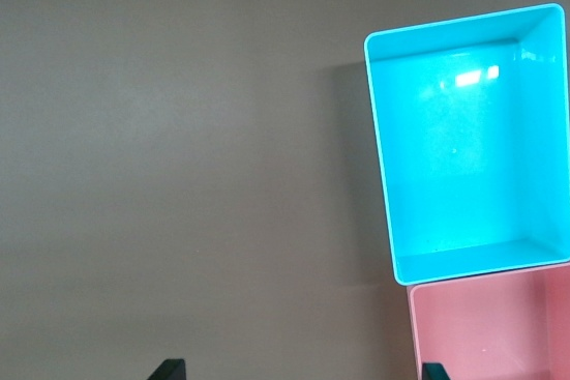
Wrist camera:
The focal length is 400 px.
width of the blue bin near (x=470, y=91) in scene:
10 inches.
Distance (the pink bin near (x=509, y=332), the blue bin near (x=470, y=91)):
15 inches.
